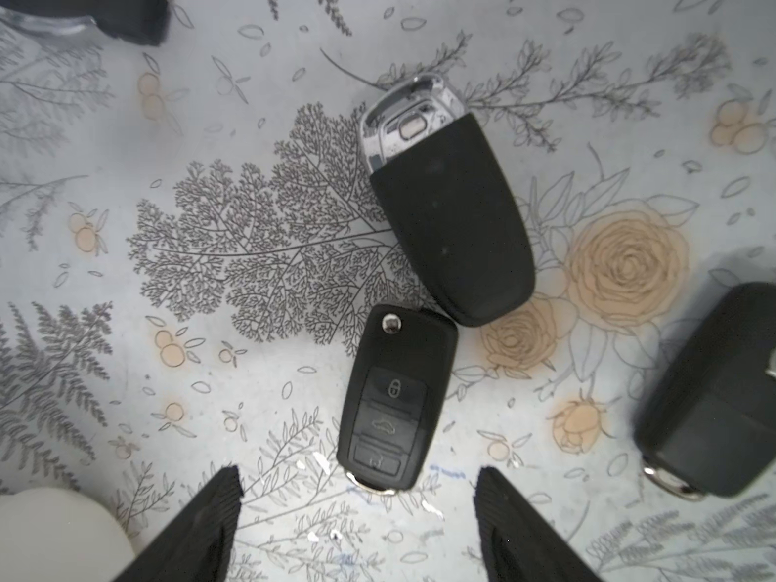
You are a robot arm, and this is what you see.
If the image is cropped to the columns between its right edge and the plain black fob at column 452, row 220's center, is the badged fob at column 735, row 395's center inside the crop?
yes
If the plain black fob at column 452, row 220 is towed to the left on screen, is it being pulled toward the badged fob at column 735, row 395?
no
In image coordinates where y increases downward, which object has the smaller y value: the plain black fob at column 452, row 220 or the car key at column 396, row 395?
the plain black fob
